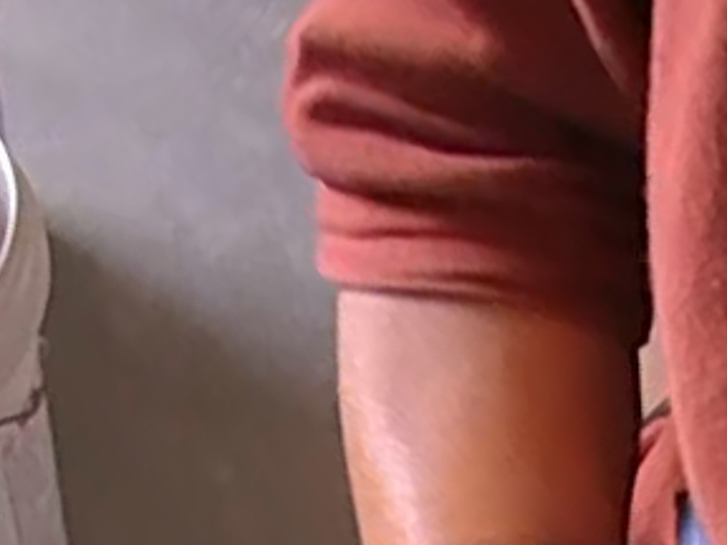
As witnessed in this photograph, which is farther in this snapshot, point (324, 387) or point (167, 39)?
point (167, 39)

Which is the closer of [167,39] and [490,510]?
[490,510]

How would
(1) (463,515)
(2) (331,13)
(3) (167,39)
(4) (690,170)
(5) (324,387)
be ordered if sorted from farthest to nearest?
(3) (167,39), (5) (324,387), (2) (331,13), (1) (463,515), (4) (690,170)

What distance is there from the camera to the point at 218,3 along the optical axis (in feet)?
4.490

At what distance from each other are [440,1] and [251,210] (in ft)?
2.982

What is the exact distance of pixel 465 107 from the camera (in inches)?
13.26

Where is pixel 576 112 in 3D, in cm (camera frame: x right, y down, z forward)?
(4.4, -3.3, 32.6)

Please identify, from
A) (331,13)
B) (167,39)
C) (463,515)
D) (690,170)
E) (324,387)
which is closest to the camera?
(690,170)

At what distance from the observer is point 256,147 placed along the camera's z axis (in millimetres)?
1274

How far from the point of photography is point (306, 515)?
1.046 meters

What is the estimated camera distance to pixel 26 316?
0.797 meters

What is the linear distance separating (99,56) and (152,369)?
340 mm

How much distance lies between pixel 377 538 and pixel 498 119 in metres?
0.094

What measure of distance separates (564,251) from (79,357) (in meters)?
0.802

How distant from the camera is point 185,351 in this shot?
1.128 metres

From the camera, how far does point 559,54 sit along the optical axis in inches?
12.55

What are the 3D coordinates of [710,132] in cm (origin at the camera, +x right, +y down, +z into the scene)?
(5.2, -2.1, 23.8)

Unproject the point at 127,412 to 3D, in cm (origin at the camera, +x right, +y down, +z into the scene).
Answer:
(-16.7, 9.9, 107.5)

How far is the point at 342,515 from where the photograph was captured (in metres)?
1.056

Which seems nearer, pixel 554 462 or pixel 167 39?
pixel 554 462

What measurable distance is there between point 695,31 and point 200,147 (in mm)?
1048

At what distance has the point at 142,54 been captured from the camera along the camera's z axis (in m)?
1.322

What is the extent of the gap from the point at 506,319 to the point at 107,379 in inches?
31.18
